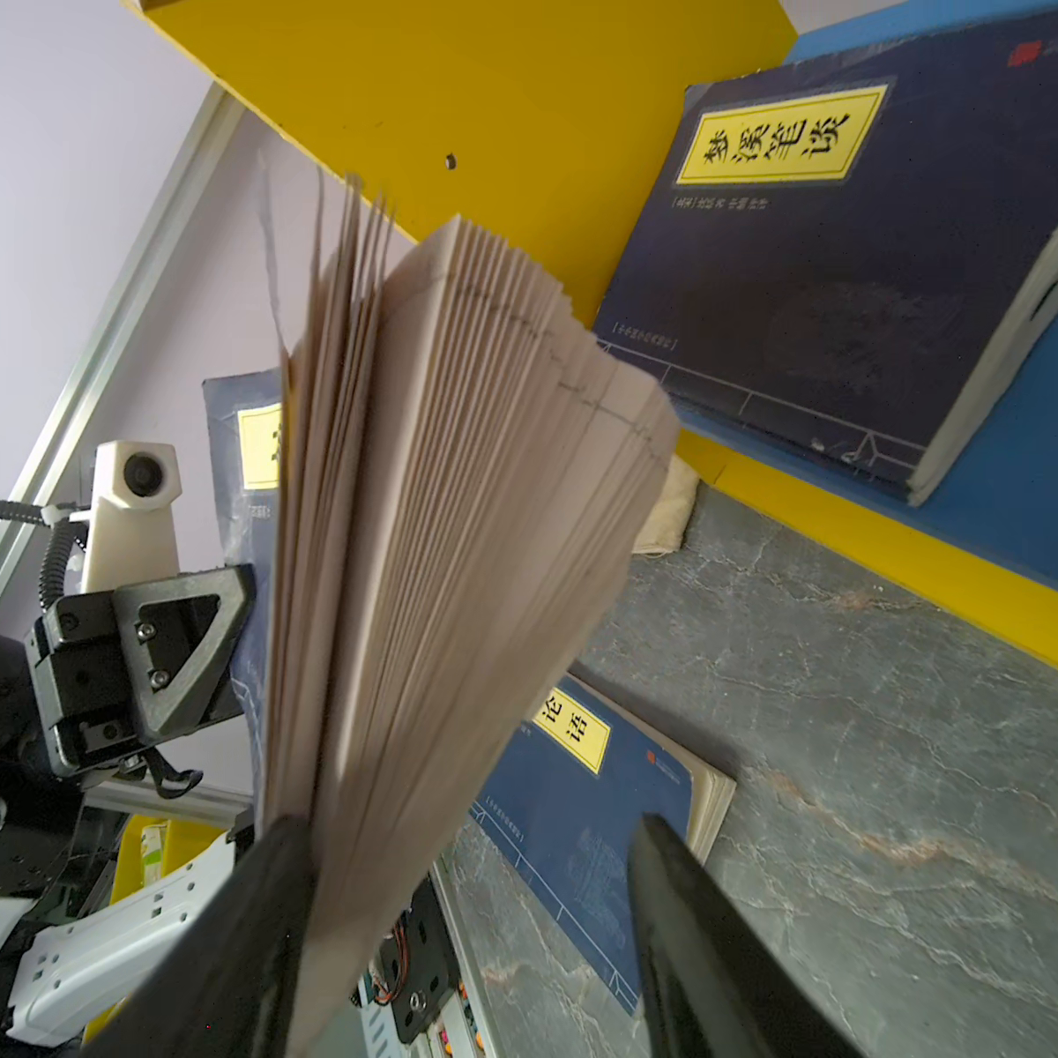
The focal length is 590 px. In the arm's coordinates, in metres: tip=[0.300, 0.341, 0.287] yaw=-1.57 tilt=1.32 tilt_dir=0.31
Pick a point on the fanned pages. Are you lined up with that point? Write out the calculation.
Fanned pages: pixel (436, 503)
Where the gripper would land if lowered straight down: (1002, 962)
Gap right in the picture ≈ 0.021 m (as if seen from straight overhead; perspective puts the point's pixel left of the landing spot)
Gap up in the picture ≈ 0.041 m
Picture right, in the arm's axes = (cos(yaw), sin(yaw)) = (cos(-1.57), sin(-1.57)) = (0.001, -1.000)
Picture up, in the arm's axes = (-sin(yaw), cos(yaw)) = (1.000, 0.001)
Move = gap right * picture right + gap up * picture up = 0.021 * (0.001, -1.000) + 0.041 * (1.000, 0.001) = (0.041, -0.021) m
Goal = tip + move = (0.300, 0.341) + (0.041, -0.021) = (0.341, 0.320) m
Distance to move = sqrt(0.041^2 + (-0.021)^2) = 0.046 m
Lined up (within 0.02 m)? 0.046 >= 0.02, so no
